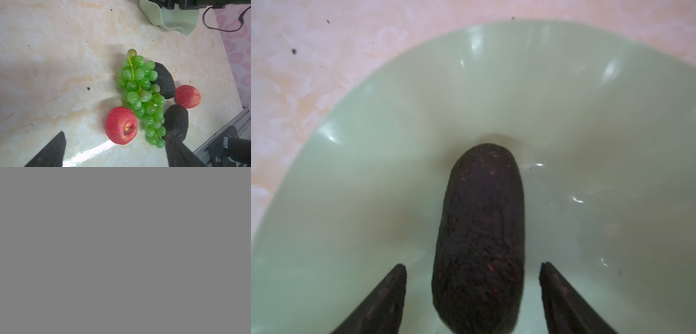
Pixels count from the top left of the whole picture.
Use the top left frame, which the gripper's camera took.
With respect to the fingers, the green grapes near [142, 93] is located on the right.
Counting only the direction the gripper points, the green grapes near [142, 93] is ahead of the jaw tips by 100 mm.
